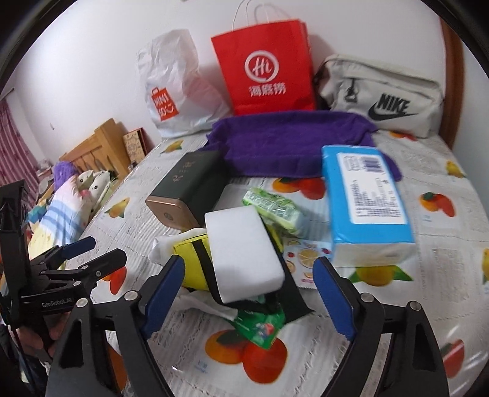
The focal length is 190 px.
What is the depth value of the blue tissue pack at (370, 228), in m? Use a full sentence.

The blue tissue pack at (370, 228) has a depth from the camera of 0.146m.

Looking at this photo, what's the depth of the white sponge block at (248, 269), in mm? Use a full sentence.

The camera sees the white sponge block at (248, 269) at a depth of 138mm.

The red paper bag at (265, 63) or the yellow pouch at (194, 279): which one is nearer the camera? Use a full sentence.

Of the yellow pouch at (194, 279) and the red paper bag at (265, 63), the one nearer the lens is the yellow pouch.

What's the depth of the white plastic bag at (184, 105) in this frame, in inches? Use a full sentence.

The camera sees the white plastic bag at (184, 105) at a depth of 16.8in.

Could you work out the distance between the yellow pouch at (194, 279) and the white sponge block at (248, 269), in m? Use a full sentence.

In the real scene, the yellow pouch at (194, 279) and the white sponge block at (248, 269) are separated by 0.057m, point to point.

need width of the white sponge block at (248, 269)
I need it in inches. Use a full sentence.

The physical width of the white sponge block at (248, 269) comes out to 2.0in.

